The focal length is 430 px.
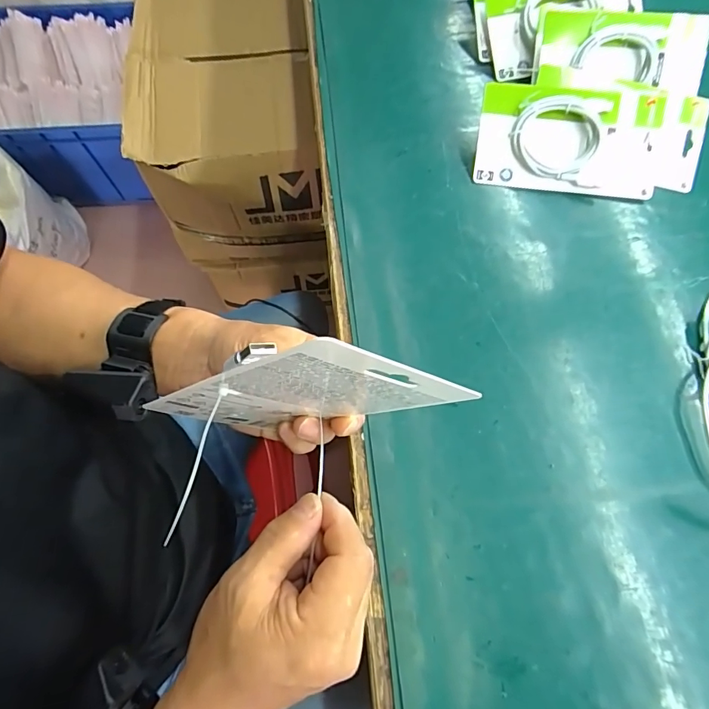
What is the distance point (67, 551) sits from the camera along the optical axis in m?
0.263

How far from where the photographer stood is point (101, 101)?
119.7cm

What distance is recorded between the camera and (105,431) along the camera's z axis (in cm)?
33.0

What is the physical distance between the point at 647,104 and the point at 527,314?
25.9 cm

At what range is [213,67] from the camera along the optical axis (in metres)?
0.733

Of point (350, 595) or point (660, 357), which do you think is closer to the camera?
point (350, 595)

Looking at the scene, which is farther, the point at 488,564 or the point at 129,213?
the point at 129,213

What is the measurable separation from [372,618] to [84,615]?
186 millimetres

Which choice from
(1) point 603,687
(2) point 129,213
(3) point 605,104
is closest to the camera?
(1) point 603,687

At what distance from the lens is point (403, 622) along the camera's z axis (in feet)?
0.984

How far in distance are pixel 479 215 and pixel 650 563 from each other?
1.072 feet

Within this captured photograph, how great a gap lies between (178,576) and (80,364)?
0.205 m

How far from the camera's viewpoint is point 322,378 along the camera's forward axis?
18.9 centimetres

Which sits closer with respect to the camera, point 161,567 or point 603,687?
point 603,687

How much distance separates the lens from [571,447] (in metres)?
0.350

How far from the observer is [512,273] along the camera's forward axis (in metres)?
0.405

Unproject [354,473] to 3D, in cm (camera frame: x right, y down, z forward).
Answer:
(0.0, 9.4, 33.7)

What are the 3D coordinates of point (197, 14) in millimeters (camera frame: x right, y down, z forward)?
(-305, -661, 834)

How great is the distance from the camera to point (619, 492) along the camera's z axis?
338 mm

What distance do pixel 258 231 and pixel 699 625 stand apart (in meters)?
0.757

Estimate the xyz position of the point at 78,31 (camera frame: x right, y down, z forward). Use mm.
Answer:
(-781, -913, 1216)

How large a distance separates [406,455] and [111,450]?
22.9 centimetres

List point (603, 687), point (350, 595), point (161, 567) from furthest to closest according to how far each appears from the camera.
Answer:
point (161, 567)
point (603, 687)
point (350, 595)
